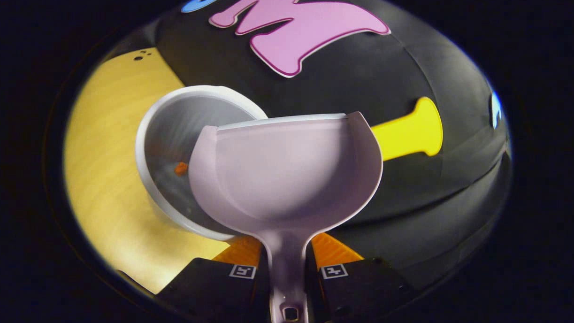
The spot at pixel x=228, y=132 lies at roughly 17.9 cm from the camera.
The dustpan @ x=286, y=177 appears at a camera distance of 16.0 cm.
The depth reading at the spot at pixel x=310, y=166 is 16.1 cm.
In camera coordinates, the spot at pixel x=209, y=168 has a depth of 15.9 cm.
